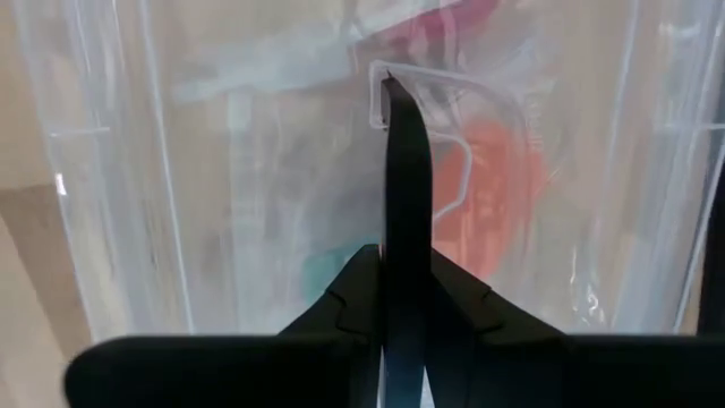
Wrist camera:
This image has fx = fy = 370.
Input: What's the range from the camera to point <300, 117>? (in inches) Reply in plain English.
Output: Depth: 10.2 inches.
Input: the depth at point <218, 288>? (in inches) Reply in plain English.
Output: It's about 11.2 inches away.
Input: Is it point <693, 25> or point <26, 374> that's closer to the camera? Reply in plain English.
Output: Point <693, 25> is closest.
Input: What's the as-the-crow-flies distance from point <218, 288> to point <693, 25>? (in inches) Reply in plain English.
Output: I'd say 15.5 inches.
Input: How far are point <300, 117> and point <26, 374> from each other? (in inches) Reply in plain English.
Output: Just about 11.9 inches.
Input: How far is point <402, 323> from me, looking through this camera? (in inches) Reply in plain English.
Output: It's about 3.2 inches away.
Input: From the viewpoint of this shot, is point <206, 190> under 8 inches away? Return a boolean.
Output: False
